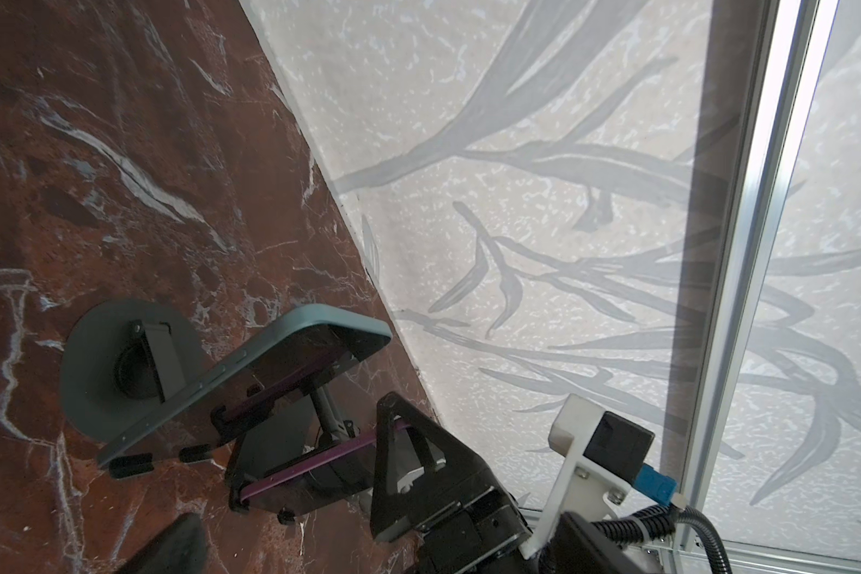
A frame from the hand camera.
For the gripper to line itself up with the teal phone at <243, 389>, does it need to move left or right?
Left
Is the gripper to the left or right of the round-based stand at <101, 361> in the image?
Right
